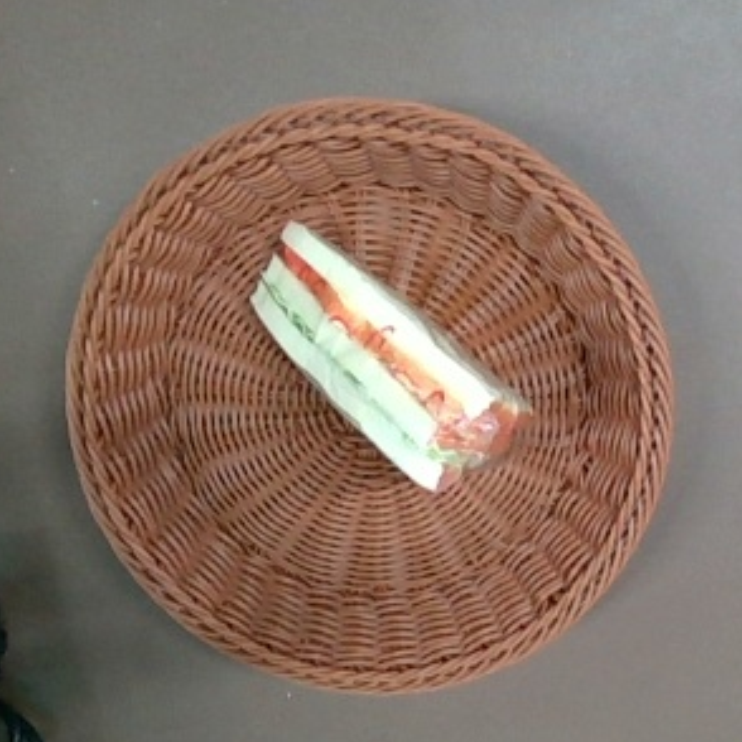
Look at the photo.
Prompt: What would you say the width of the basket @ (188, 528) is?
Response: approx. 291 mm

Prompt: The basket @ (188, 528) is how far from the camera?
Response: approx. 506 mm

Prompt: How far from the camera would you say the sandwich @ (389, 359) is?
Response: approx. 450 mm

